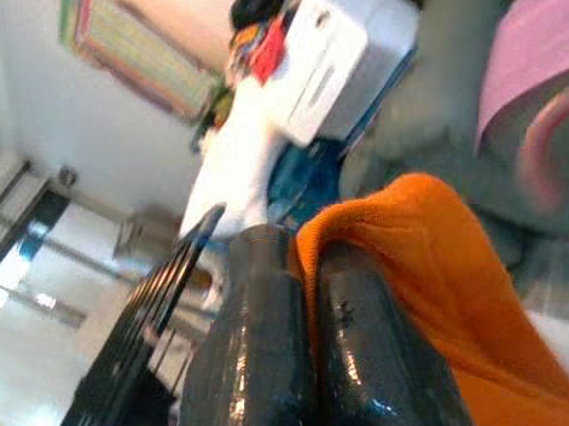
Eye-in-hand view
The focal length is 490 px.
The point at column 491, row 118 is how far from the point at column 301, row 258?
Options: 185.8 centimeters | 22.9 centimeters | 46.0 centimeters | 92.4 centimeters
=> 92.4 centimeters
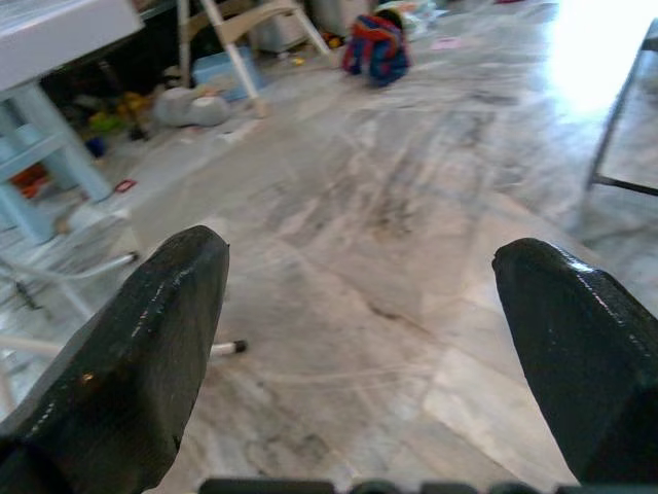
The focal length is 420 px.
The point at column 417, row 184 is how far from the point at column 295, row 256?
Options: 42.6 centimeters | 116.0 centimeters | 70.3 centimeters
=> 42.6 centimeters
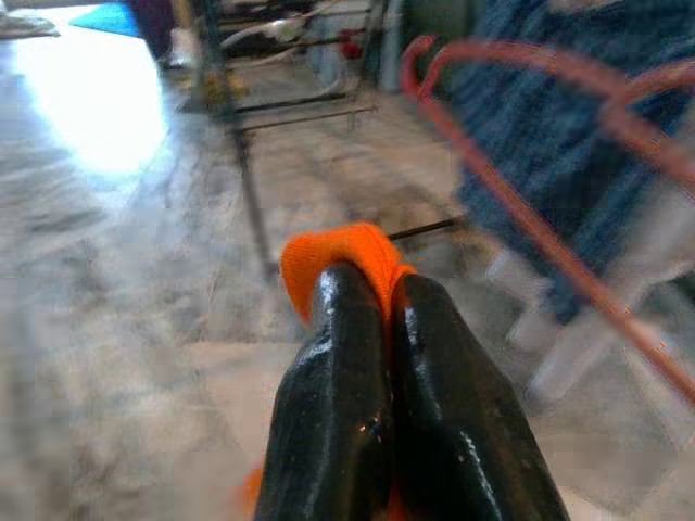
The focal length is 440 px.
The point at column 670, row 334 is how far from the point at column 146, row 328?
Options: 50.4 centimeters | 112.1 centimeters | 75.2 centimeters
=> 112.1 centimeters
